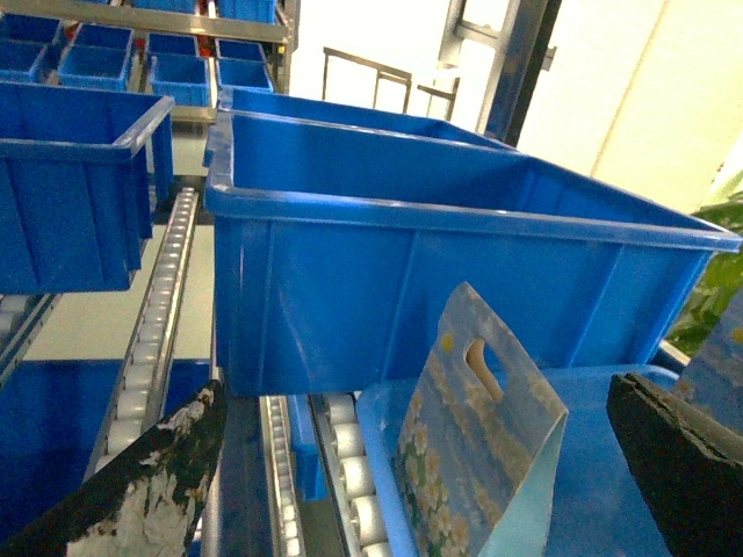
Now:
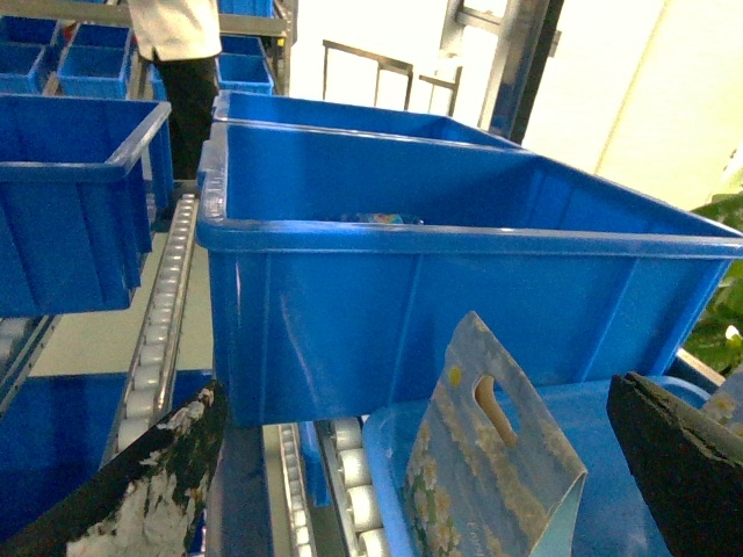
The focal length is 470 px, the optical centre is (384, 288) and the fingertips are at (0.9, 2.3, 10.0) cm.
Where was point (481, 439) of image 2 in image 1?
[471, 398]
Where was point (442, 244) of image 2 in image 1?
[438, 221]
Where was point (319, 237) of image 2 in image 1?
[322, 208]
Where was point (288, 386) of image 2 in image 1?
[286, 359]
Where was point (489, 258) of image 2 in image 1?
[482, 237]
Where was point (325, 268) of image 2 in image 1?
[326, 240]
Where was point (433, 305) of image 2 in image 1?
[427, 283]
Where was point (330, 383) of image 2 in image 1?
[325, 358]
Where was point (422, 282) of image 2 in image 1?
[417, 258]
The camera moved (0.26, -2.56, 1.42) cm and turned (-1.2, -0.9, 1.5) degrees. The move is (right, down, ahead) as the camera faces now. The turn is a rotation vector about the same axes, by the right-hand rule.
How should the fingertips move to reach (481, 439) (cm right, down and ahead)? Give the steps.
Match in image 1: (471, 398)
Lens distortion: small
With the camera's turn undone = (471, 398) rotated by (1.2, 0.9, -1.5) degrees = (481, 386)
Disparity in y = 386 - 439 = -53 px
Pixels from centre = 386 - 288 = 98 px
Depth = (focal length * move down - pixels from centre * move ahead) / disparity = (470 * (-2.56) - 98 * 1.42) / (-53) = (-1203.2 - 139.16) / (-53) = -1342.36 / (-53) = 25.3 cm
Right of the camera = (x - centre x) * depth / focal length = (481 - 384) * 25.3 / 470 = 5.2 cm
Down from the camera = (y - centre y) * depth / focal length = (439 - 288) * 25.3 / 470 = 8.1 cm
From the fingertips = (right, down, depth) - fingertips = (5.2, 8.1, 25.3) - (0.9, 2.3, 10.0) = (4.3, 5.8, 15.3) cm
Is that point where the fingertips would close? no
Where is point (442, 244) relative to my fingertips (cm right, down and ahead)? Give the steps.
Match in image 1: (438, 221)
Lens distortion: small
With the camera's turn undone = (438, 221) rotated by (1.2, 0.9, -1.5) degrees = (444, 209)
Disparity in y = 209 - 244 = -35 px
Pixels from centre = 209 - 288 = -79 px
Depth = (focal length * move down - pixels from centre * move ahead) / disparity = (470 * (-2.56) - (-79) * 1.42) / (-35) = (-1203.2 - (-112.18)) / (-35) = -1091.02 / (-35) = 31.2 cm
Right of the camera = (x - centre x) * depth / focal length = (442 - 384) * 31.2 / 470 = 3.9 cm
Down from the camera = (y - centre y) * depth / focal length = (244 - 288) * 31.2 / 470 = -2.9 cm
From the fingertips = (right, down, depth) - fingertips = (3.9, -2.9, 31.2) - (0.9, 2.3, 10.0) = (3.0, -5.2, 21.2) cm
Is that point where the fingertips would close? no
